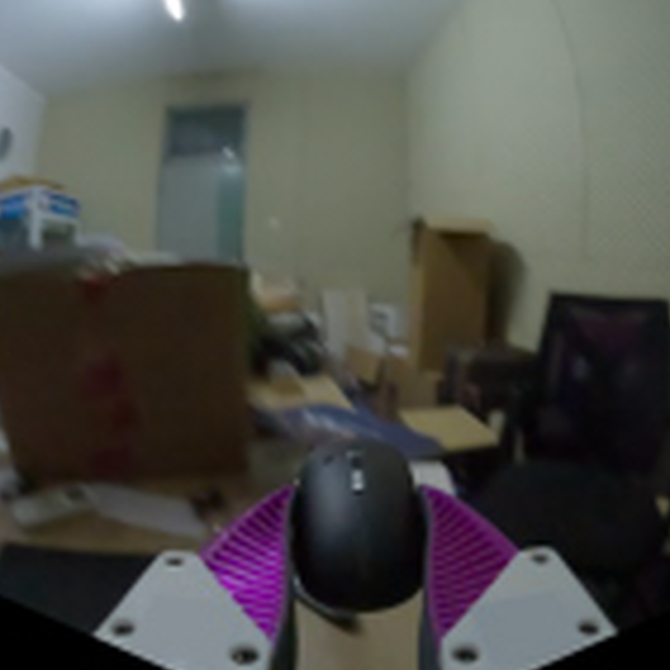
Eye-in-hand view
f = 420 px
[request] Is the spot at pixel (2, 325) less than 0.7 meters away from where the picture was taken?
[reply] yep
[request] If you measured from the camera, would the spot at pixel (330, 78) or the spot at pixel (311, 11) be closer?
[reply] the spot at pixel (311, 11)
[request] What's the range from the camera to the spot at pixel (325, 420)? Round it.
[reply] 0.7 meters
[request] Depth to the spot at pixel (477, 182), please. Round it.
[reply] 2.4 meters
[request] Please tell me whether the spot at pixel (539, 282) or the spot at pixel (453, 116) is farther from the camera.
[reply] the spot at pixel (453, 116)
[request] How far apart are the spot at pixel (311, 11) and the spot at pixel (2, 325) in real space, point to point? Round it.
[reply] 3.3 meters
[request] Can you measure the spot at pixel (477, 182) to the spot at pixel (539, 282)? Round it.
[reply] 0.9 meters
